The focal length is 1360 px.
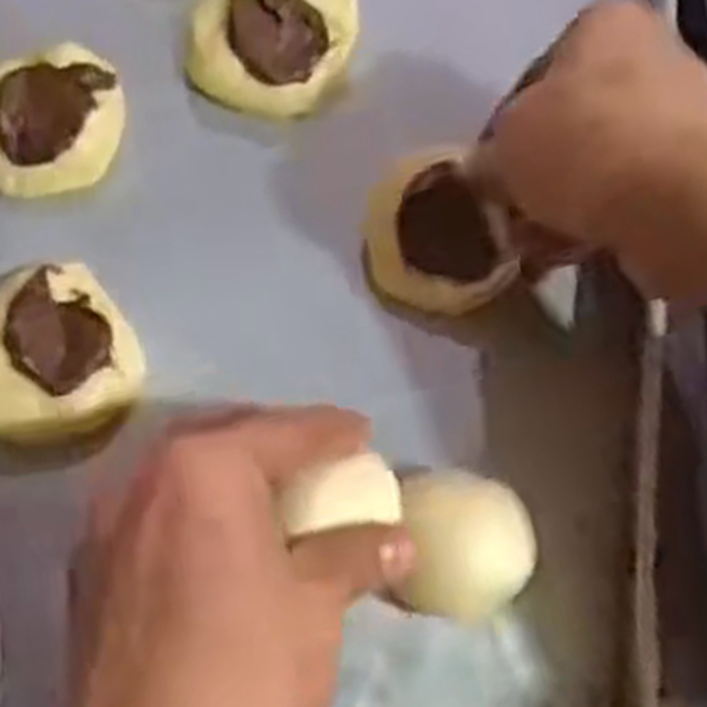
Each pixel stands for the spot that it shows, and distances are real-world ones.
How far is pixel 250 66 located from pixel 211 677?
0.22 metres

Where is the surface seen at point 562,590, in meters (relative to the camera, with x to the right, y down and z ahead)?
(0.061, 0.069, 0.401)

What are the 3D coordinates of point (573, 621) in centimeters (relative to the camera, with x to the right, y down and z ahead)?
(6.4, 7.8, 39.9)

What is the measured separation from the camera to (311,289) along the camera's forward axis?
0.44 m

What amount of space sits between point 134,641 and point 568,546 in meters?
0.15

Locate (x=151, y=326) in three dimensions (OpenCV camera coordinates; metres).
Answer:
(-0.066, -0.009, 0.440)

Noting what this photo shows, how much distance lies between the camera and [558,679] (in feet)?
1.30

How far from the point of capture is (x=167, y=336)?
0.44m

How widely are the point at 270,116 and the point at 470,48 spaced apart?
7.3 cm

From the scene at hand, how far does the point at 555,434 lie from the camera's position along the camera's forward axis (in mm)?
418

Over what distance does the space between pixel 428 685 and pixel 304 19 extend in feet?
0.72

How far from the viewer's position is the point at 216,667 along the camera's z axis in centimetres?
30.8

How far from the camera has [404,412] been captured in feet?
1.39

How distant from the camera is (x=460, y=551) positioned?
0.38 metres

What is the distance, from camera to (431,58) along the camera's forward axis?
46.4 centimetres

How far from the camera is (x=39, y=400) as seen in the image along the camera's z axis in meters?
0.41

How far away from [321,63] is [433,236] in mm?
76
